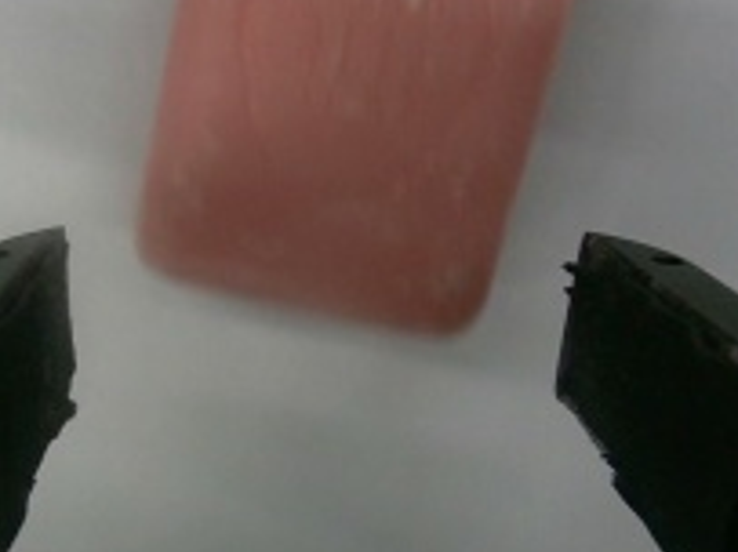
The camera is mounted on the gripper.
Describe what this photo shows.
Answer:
A blurry reddish-pink block with rounded corners lies on a plain pale grey surface, running off the top of the view. Two dark gripper fingers with rough edges come in from the left and right sides.
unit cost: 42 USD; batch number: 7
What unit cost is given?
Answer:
The unit cost given is 42 USD.
Camera-to-surface at (648, 274) range (centimeters)? A rough figure will do.
Answer:
Looks like 9 cm.
Estimate the camera's range to the pink soap bar at pixel (379, 52). Answer in centimeters. A rough figure will do.
Answer:
Its depth is about 10 cm.
How far is it from the surface at (612, 415) over to the surface at (310, 226) (centimeters)? A rough figure will do.
Answer:
roughly 4 cm
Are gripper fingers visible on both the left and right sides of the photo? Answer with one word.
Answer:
Yes
Give me the direct distance from the surface at (150, 415) to the pink soap bar at pixel (379, 52). Answer in centimeters. A rough figure will do.
Answer:
Somewhere around 8 cm.
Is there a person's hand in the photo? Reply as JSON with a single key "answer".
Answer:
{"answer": "no"}
